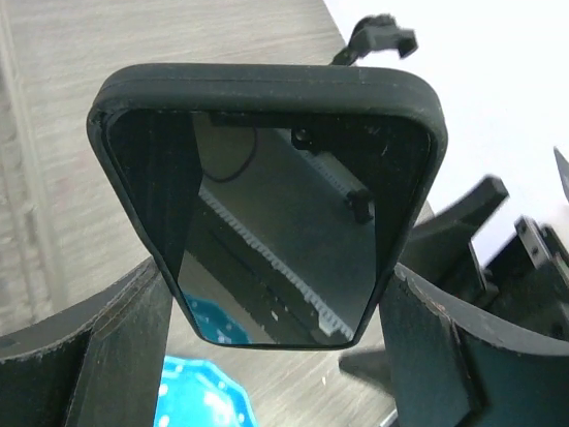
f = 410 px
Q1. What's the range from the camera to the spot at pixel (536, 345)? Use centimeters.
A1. The depth is 7 centimeters.

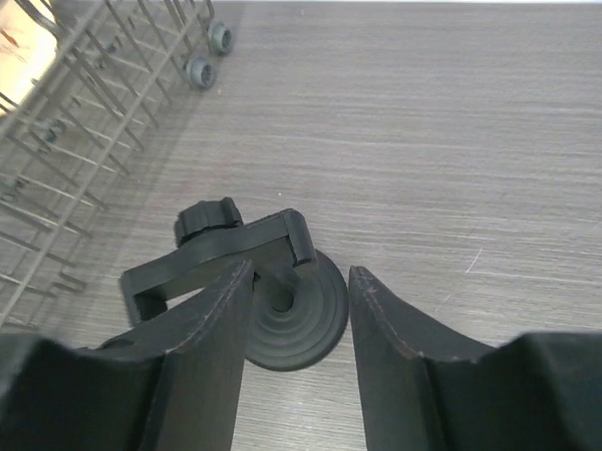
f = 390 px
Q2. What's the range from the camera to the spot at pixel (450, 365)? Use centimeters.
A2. The depth is 5 centimeters.

